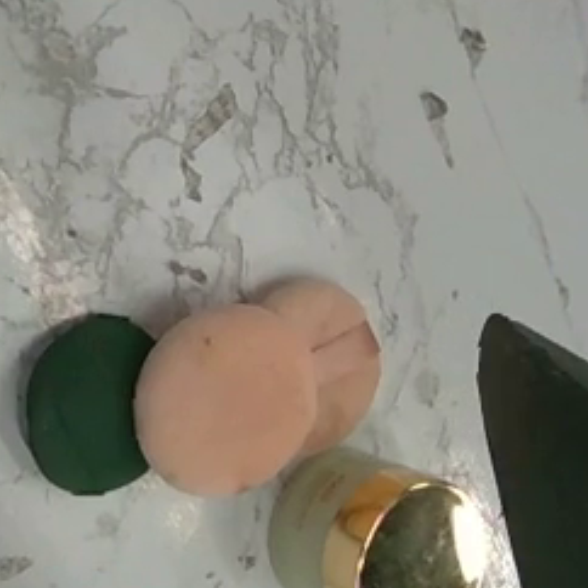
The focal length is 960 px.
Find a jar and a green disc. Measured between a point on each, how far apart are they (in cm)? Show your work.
Jar: pixel (387, 550), depth: about 29.0 cm
Green disc: pixel (78, 406), depth: about 27.3 cm
Difference in the image plane: about 10.3 cm
Depth difference = 29.0 - 27.3 = 1.7 cm
Total distance = sqrt(difference in the image plane^2 + depth difference^2) = sqrt(10.3^2 + 1.7^2) = 10.4 cm
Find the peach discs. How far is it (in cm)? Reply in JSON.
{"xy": [227, 399], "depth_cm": 28.6}
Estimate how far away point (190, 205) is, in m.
0.30
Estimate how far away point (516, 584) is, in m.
0.39
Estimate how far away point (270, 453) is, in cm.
29.5
